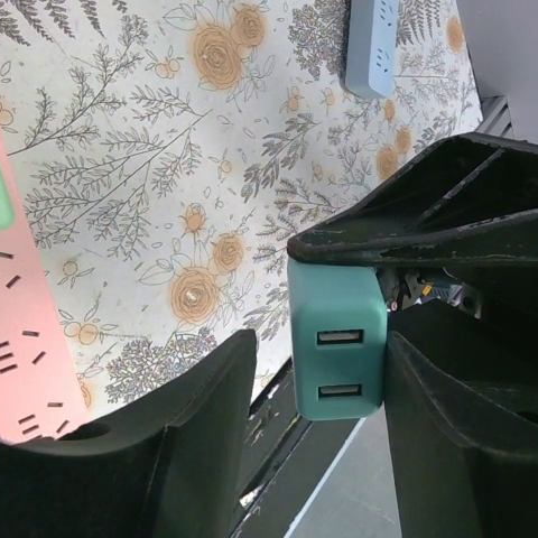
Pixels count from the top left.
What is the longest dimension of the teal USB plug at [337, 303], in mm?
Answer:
Probably 44 millimeters.
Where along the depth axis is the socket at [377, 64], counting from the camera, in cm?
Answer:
Maybe 44.0 centimeters.
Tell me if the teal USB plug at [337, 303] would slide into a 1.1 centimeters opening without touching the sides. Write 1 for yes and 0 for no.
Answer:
0
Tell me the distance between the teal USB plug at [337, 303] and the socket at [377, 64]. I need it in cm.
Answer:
37.5 centimeters
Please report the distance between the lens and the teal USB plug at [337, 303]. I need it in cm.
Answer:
The depth is 12.6 centimeters.
